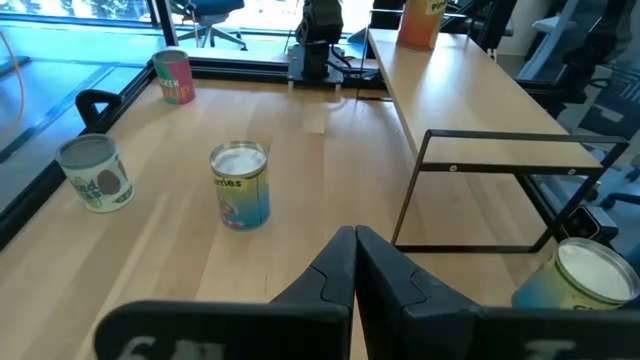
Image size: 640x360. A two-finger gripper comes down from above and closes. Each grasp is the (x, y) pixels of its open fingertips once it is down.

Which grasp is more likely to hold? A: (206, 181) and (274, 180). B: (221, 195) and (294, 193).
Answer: A

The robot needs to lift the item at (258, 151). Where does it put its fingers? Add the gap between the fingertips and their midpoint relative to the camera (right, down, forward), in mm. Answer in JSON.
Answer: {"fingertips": [[204, 180], [275, 171]], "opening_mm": 88, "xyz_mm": [-103, -9, 408]}

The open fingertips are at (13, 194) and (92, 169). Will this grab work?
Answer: No

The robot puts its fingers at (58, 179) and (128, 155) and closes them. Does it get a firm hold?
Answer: Yes

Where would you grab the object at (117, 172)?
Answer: [[58, 182], [130, 156]]

